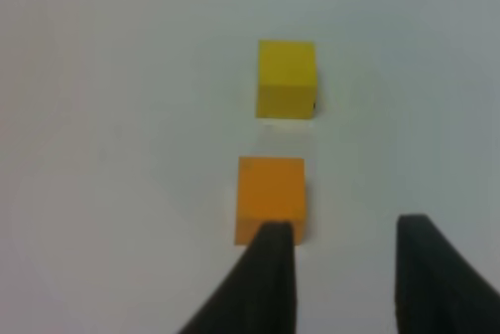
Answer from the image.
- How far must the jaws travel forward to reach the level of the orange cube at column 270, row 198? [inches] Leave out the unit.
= 8.0
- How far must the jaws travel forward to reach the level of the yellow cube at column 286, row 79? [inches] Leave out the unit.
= 11.0
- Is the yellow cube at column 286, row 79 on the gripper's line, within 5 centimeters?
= no
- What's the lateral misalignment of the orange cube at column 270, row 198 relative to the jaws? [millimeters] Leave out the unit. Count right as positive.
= -25
